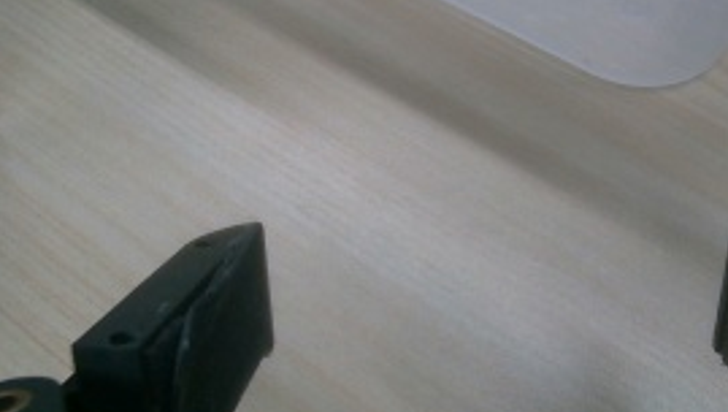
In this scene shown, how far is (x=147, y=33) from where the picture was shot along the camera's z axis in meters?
0.17

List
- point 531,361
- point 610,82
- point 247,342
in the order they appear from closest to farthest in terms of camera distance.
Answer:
1. point 247,342
2. point 531,361
3. point 610,82

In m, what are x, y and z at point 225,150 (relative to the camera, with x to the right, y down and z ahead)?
(-0.034, -0.014, 0.154)

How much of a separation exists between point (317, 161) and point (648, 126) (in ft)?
0.28

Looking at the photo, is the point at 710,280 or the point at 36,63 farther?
the point at 36,63

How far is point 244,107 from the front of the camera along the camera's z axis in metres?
0.16

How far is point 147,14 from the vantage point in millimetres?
175

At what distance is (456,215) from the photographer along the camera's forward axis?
141mm

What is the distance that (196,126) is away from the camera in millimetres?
158

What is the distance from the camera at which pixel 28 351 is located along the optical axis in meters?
0.14

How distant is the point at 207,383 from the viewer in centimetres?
7.7

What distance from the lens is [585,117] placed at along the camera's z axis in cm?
14.9

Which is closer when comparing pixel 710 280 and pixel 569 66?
pixel 710 280

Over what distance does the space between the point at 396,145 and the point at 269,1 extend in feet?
0.20

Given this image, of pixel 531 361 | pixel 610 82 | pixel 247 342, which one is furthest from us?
pixel 610 82

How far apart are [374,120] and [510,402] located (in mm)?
77

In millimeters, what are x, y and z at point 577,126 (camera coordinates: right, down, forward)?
(56, -21, 148)

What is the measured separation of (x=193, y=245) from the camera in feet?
0.30

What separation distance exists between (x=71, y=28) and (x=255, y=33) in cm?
5.2

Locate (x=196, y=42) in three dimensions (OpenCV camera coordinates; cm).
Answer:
(-4.5, -4.5, 17.0)

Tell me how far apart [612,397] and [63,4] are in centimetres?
18.0

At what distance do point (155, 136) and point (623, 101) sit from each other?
12.3cm

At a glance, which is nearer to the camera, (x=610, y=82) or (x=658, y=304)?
(x=658, y=304)
